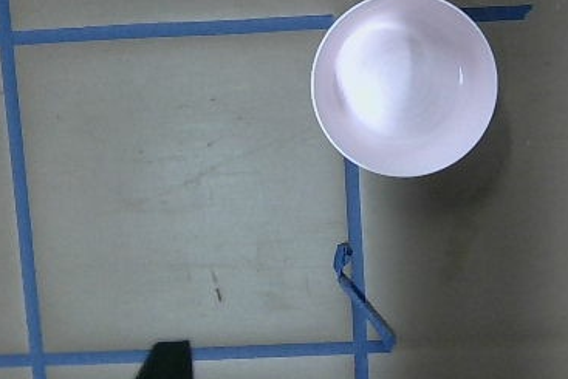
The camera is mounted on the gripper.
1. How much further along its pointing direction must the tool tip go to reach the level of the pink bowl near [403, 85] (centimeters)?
34.2
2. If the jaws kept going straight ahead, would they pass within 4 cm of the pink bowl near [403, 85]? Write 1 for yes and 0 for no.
1
